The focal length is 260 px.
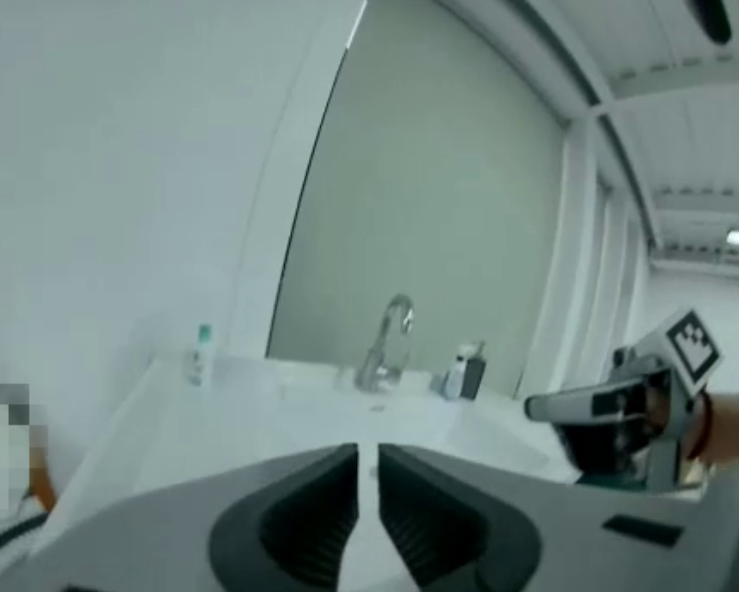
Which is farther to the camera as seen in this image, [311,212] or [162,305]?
[311,212]

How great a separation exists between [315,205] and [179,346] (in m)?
0.541

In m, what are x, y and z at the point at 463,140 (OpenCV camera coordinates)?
(0.401, -0.679, 1.009)

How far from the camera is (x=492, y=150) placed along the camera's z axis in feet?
3.613

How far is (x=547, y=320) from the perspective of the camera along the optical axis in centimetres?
144.0

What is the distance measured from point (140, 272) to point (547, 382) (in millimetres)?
1901

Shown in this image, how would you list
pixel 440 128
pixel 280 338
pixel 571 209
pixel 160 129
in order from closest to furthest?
pixel 160 129 < pixel 280 338 < pixel 440 128 < pixel 571 209

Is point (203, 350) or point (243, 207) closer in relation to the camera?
point (203, 350)

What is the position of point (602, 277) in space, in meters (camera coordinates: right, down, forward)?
(2.098, -0.200, 1.887)

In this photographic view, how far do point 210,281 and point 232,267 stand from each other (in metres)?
0.057

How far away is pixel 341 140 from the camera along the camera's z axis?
781mm

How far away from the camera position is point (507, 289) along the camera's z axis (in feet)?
4.154

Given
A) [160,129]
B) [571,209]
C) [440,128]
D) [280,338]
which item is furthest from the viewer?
[571,209]

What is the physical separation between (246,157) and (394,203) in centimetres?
52.3

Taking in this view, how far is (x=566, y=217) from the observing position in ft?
4.701

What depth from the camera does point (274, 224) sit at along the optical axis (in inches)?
22.05

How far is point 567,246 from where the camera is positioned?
4.605ft

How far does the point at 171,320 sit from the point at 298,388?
0.316 metres

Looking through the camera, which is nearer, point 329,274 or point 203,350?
point 203,350

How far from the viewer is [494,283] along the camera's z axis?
1.201 m

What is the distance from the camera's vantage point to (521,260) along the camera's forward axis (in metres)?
1.298

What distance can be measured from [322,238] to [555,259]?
150.2 cm

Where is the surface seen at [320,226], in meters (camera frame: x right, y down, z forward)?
(-0.151, -0.217, 0.789)
